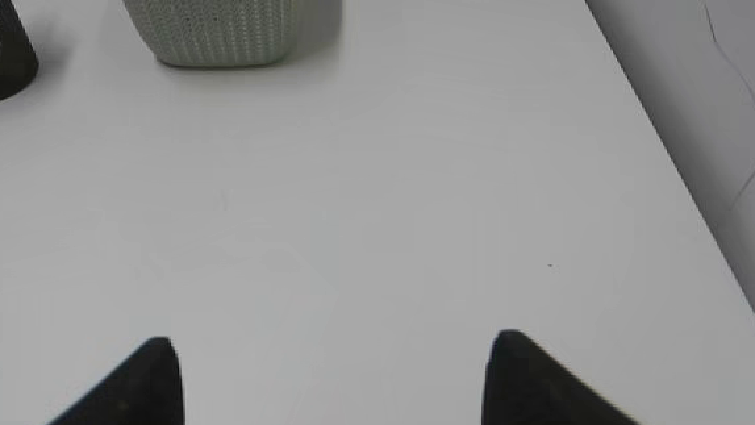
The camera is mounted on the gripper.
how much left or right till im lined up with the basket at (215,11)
8.1 centimetres left
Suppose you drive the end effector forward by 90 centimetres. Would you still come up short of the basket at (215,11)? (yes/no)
No
